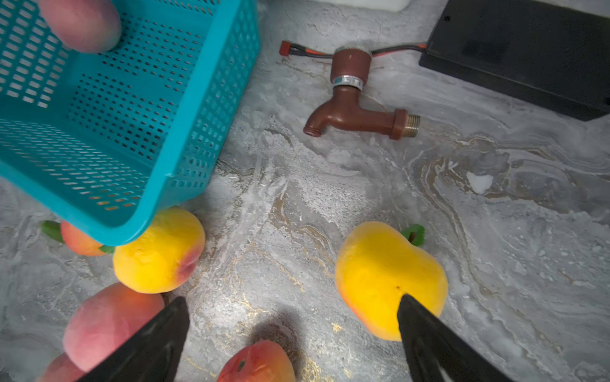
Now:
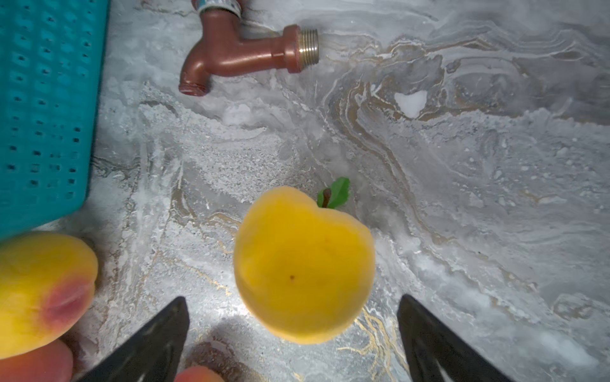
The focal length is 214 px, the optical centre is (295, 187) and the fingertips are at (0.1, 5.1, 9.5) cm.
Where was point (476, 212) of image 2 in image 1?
[519, 278]
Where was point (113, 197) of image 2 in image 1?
[226, 192]
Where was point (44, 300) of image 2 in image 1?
[183, 258]
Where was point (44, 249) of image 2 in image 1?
[186, 220]
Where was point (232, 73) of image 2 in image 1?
[347, 128]
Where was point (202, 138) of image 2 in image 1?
[308, 167]
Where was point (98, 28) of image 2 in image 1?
[249, 70]
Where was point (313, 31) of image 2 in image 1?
[418, 116]
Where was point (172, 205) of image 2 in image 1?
[272, 210]
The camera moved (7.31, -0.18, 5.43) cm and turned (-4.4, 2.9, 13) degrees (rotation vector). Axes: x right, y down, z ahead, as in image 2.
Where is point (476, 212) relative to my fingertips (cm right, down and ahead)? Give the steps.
Match in image 1: (519, 278)
Lens distortion: small
With the camera's turn undone = (519, 278) rotated by (4.4, -2.9, -13) degrees = (505, 208)
Disparity in x = 505 − 476 = 29 px
Pixels from centre = 505 − 295 = 210 px
Depth = (focal length × move right − pixels from centre × move ahead) ÷ disparity = (214 × 7.31 − 210 × 5.43) ÷ 29 = (1564.34 − 1140.3) ÷ 29 = 424.04 ÷ 29 = 14.6 cm
Right of the camera = (x − centre x) × depth ÷ focal length = (476 − 295) × 14.6 ÷ 214 = 12.3 cm
Down from the camera = (y − centre y) × depth ÷ focal length = (212 − 187) × 14.6 ÷ 214 = 1.7 cm
Offset = (right, down, depth) − fingertips = (12.3, 1.7, 14.6) − (0.1, 5.1, 9.5) = (12.2, -3.4, 5.1) cm
Between the fingers? no
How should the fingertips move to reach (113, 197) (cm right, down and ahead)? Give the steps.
Match in image 1: (226, 192)
Lens distortion: small
With the camera's turn undone = (226, 192) rotated by (4.4, -2.9, -13) degrees = (215, 193)
Disparity in x = 215 − 113 = 102 px
Pixels from centre = 215 − 295 = -80 px
Depth = (focal length × move right − pixels from centre × move ahead) ÷ disparity = (214 × 7.31 − (-80) × 5.43) ÷ 102 = (1564.34 − (-434.4)) ÷ 102 = 1998.74 ÷ 102 = 19.6 cm
Right of the camera = (x − centre x) × depth ÷ focal length = (113 − 295) × 19.6 ÷ 214 = -16.7 cm
Down from the camera = (y − centre y) × depth ÷ focal length = (197 − 187) × 19.6 ÷ 214 = 0.9 cm
Offset = (right, down, depth) − fingertips = (-16.7, 0.9, 19.6) − (0.1, 5.1, 9.5) = (-16.8, -4.2, 10.1) cm
Between the fingers? no
